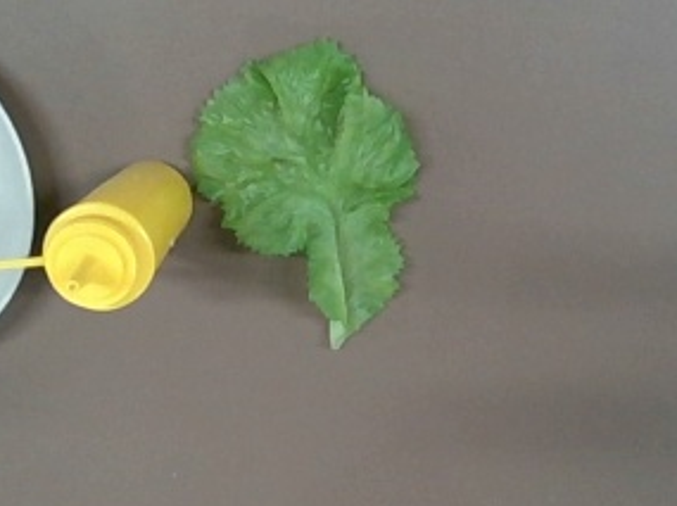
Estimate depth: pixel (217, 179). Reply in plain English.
Approximately 516 millimetres.
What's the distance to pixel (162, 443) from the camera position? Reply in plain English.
It's roughly 564 millimetres from the lens.
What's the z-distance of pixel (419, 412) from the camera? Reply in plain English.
It's 561 millimetres away.
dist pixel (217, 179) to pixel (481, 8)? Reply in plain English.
About 172 millimetres, straight-line.
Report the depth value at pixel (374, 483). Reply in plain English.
It's about 572 millimetres away.
